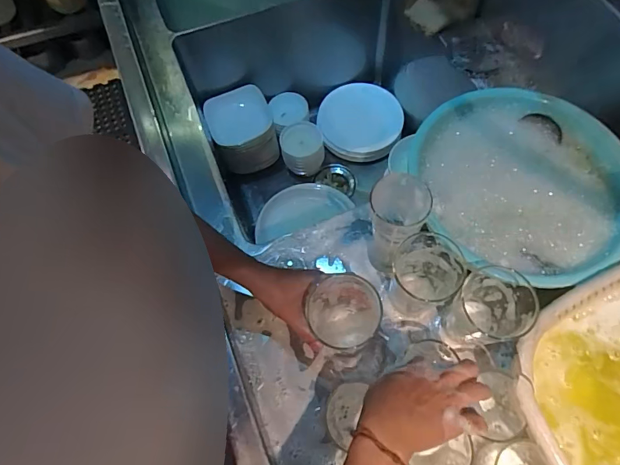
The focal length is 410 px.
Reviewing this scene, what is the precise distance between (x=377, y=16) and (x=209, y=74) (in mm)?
488

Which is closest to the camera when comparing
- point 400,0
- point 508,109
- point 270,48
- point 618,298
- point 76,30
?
point 618,298

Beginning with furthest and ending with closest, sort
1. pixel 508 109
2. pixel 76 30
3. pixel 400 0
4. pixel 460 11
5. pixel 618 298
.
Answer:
pixel 76 30
pixel 400 0
pixel 460 11
pixel 508 109
pixel 618 298

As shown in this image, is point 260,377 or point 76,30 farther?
point 76,30

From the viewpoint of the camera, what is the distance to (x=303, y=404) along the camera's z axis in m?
0.56

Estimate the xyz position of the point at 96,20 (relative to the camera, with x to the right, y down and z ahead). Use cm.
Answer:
(-89.3, -89.1, 181.0)

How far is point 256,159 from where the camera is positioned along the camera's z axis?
41.43 inches

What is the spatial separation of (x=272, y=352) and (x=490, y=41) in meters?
0.72

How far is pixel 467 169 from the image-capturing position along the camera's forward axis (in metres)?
0.60

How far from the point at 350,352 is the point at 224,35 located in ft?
3.10

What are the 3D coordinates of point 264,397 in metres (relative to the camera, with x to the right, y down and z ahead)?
(-0.060, 0.224, 0.567)

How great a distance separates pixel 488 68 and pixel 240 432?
0.76 metres

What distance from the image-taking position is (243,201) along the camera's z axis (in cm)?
113.5

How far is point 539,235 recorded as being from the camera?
54.5 centimetres

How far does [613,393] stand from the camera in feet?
1.51

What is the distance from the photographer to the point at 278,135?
1074 millimetres

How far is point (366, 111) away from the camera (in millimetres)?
1155

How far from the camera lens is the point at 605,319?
19.29 inches

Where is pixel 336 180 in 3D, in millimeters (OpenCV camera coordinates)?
(75, -144, 1136)

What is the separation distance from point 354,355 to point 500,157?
36.6 centimetres

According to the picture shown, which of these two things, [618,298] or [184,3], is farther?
[184,3]

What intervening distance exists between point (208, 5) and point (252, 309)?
92.1 centimetres

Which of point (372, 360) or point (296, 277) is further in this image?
point (372, 360)
